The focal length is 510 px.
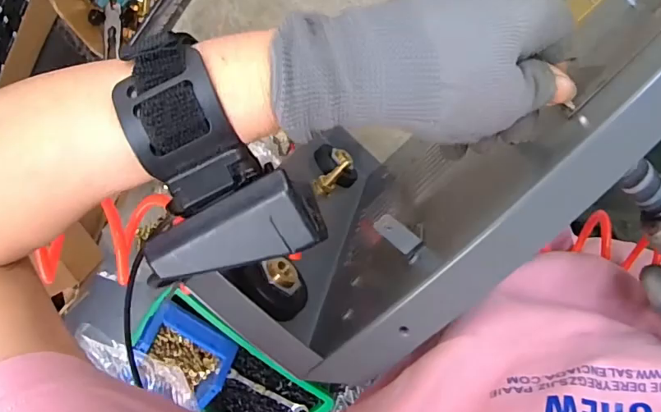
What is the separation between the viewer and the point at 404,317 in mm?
233

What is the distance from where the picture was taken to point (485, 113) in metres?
0.175

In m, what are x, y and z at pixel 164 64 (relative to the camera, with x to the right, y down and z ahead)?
(-0.055, -0.042, 0.152)

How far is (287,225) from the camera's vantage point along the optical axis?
0.180 m

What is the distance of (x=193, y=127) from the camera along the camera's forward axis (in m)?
0.160

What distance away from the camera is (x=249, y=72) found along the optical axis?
159mm

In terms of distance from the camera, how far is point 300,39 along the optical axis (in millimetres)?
161

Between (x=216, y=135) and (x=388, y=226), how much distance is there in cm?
11.6

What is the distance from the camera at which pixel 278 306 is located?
281 mm

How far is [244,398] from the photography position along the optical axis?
2.073ft

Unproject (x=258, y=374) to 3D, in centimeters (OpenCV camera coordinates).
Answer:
(-9.6, 20.5, 59.1)

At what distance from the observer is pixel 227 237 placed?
182 millimetres

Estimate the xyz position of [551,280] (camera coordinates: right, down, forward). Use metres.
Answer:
(0.143, 0.054, 0.313)
